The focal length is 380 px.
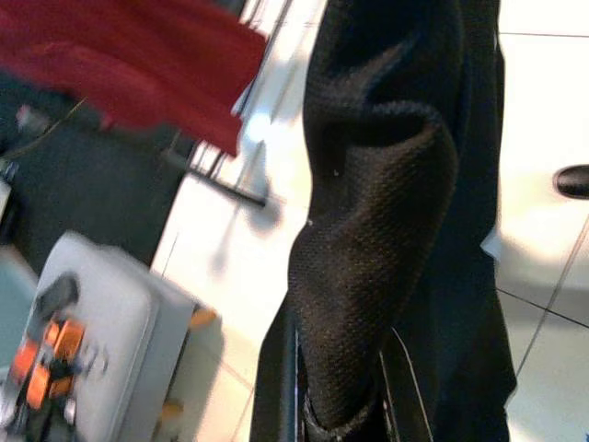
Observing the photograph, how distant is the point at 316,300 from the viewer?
65 mm

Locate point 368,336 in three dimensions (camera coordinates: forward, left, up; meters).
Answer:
(0.061, -0.012, -0.019)

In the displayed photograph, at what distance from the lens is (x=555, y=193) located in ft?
2.554

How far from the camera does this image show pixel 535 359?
0.767 metres

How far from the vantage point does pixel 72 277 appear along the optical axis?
1035 millimetres

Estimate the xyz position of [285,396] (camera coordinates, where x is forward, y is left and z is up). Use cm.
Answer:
(6.2, 0.2, -2.9)

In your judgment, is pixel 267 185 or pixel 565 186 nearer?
pixel 565 186

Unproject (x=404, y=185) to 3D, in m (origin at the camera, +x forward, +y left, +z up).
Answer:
(0.058, -0.017, 0.005)

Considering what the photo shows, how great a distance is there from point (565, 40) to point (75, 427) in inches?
58.19

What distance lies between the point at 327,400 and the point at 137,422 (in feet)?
3.788

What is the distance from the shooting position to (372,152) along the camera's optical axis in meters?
0.063

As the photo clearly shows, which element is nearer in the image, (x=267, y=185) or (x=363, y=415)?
(x=363, y=415)

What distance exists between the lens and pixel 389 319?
6.2 cm

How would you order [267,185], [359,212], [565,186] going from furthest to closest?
1. [267,185]
2. [565,186]
3. [359,212]

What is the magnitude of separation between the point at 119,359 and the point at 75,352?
150mm

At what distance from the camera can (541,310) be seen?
769 mm

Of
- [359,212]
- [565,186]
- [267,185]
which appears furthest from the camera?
[267,185]

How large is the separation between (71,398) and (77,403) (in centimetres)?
2.7

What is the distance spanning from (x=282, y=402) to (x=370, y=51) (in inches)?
2.39

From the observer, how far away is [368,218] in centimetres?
6.0

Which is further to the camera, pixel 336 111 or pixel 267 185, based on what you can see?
pixel 267 185

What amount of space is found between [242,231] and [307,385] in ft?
3.745

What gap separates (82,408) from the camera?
0.938 meters
